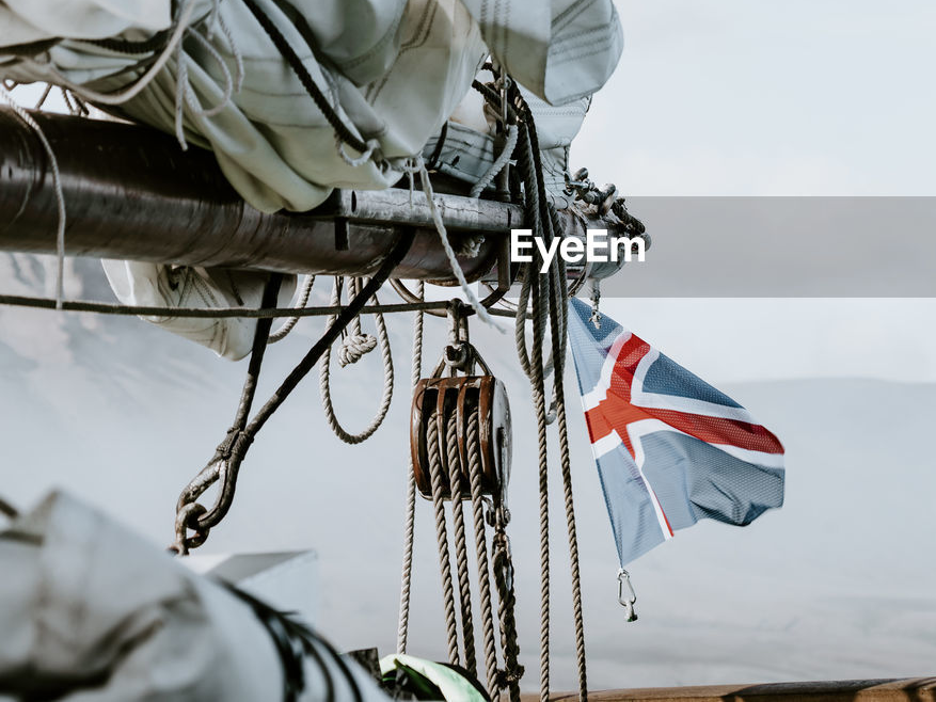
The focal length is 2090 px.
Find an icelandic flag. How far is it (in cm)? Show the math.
Location: (667, 442)
Edges: (569, 316), (738, 523)
Size in the image = sqrt((738 - 569)^2 + (523 - 316)^2) = 267 px
Physical size: about 54.2 cm
Depth = focal length * physical size / size in the image = 2090 * 54.2 / 267 = 424.3 cm
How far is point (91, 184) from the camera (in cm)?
244.2
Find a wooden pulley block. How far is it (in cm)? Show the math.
Location: (461, 411)
Edges: (451, 377), (469, 497)
Size in the image = sqrt((469 - 451)^2 + (497 - 377)^2) = 121 px
Physical size: about 18.6 cm
Depth = focal length * physical size / size in the image = 2090 * 18.6 / 121 = 321.3 cm
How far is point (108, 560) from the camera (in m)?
1.585
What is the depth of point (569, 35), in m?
2.679
